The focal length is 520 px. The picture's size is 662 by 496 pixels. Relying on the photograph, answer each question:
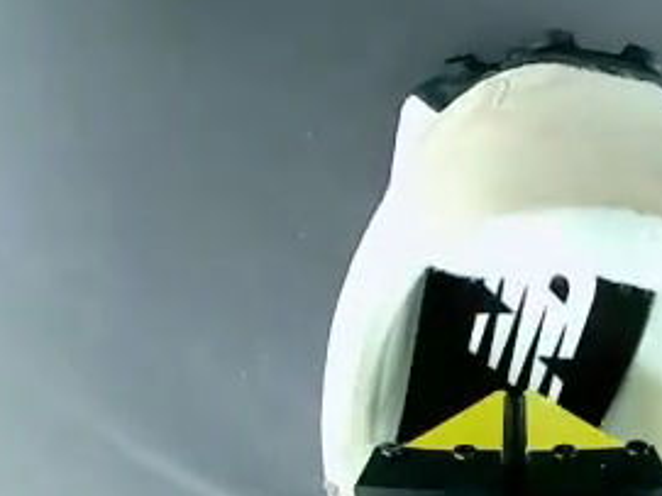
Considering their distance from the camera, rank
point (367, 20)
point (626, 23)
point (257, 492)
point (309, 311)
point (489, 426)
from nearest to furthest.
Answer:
point (489, 426), point (626, 23), point (367, 20), point (309, 311), point (257, 492)

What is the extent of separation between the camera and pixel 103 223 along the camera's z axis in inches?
8.54

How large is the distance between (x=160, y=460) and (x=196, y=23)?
20.4cm

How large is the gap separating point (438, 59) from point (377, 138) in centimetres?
3.3

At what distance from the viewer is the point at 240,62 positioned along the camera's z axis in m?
0.18

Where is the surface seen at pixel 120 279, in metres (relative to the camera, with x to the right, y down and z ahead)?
(-0.098, 0.015, 0.221)

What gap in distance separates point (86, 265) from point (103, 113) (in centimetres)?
6.9

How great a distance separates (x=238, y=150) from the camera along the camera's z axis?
186mm

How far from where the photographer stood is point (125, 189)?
208mm

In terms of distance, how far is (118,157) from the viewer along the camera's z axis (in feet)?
0.68

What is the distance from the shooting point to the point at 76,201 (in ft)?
0.72

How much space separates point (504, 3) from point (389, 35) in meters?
0.04

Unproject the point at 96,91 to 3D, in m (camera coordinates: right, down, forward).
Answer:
(-0.109, -0.062, 0.204)

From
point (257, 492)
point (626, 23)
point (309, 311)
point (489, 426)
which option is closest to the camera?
point (489, 426)

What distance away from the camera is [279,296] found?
0.20 metres

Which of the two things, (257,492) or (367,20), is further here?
(257,492)

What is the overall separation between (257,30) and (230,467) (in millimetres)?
188

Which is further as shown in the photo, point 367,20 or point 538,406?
point 367,20

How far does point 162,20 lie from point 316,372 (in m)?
0.15

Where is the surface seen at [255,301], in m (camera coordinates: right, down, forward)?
(-0.030, 0.021, 0.199)

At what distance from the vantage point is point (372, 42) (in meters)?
0.16

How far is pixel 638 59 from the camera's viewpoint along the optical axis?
0.13 m
